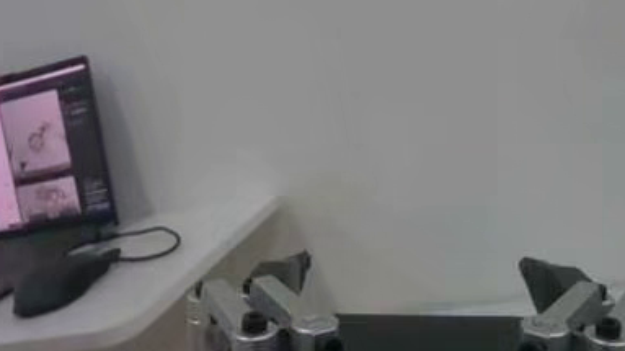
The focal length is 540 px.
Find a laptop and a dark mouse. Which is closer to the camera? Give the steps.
Laptop: pixel (7, 137), depth ~ 82.4 cm
Dark mouse: pixel (54, 283), depth ~ 53.0 cm
Depths: 53.0 < 82.4
Answer: dark mouse
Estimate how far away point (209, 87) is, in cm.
78.3
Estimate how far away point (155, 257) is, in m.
0.611
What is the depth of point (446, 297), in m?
0.760
